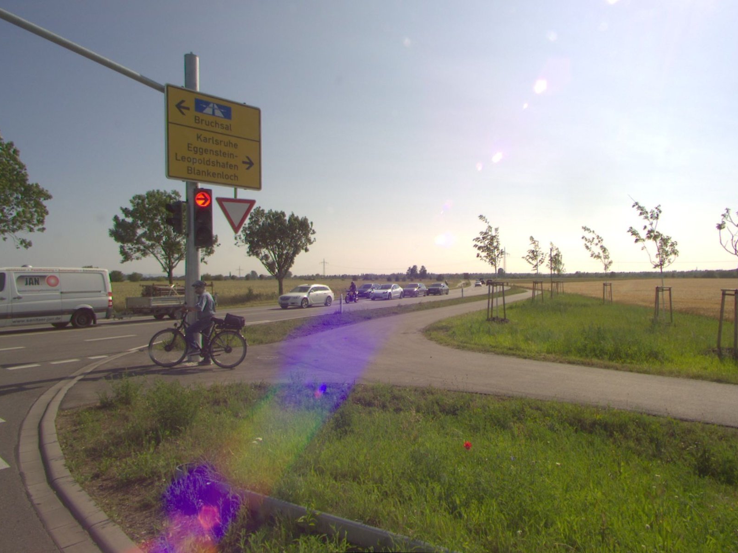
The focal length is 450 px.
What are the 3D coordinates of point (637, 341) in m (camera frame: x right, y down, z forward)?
(7.73, 1.81, 12.85)

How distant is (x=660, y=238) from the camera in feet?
67.0

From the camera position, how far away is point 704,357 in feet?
38.1

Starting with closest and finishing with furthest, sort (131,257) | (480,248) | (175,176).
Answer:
(175,176) < (480,248) < (131,257)

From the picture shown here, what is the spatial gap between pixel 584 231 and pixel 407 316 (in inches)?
829

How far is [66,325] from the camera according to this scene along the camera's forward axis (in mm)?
18790

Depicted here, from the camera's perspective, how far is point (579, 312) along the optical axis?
2670cm

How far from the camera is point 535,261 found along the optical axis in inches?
1293

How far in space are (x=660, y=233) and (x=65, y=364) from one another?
22.7 metres

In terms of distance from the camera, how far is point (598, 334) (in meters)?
13.9

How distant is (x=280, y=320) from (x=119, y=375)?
12.0m

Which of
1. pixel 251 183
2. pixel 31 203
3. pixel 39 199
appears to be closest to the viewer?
pixel 251 183

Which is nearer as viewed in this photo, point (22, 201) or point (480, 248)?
point (480, 248)

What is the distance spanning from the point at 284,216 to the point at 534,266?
89.2ft

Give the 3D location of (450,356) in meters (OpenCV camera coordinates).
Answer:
(2.02, 1.90, 11.06)

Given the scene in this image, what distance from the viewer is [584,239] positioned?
1431 inches

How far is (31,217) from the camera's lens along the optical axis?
26951mm

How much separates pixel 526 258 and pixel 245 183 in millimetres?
27373

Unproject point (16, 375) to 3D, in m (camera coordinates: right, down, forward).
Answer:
(-5.97, 1.63, 7.80)

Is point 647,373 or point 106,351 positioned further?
point 106,351

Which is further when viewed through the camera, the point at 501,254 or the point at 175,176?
the point at 501,254

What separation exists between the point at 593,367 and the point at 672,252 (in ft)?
49.0

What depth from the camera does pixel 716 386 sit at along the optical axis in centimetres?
827
